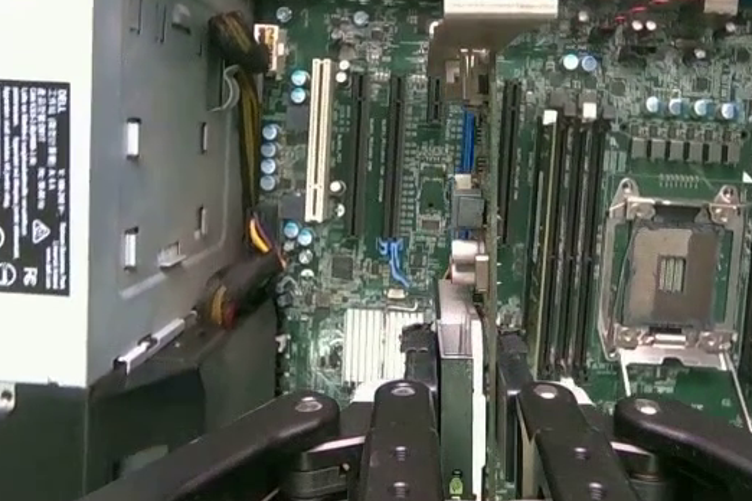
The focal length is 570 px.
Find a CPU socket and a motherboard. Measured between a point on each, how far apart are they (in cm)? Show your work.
CPU socket: at (673, 251), depth ≈ 31.0 cm
Motherboard: at (673, 136), depth ≈ 30.7 cm
Offset in the image plane ≈ 6.3 cm
Depth offset = 31.0 − 30.7 = 0.3 cm
Distance = √(offset in the image plane² + depth offset²) = √(6.3² + 0.3²) = 6.3 cm
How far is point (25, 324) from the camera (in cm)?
17.0
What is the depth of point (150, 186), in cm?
20.7
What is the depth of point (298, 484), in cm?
9.3
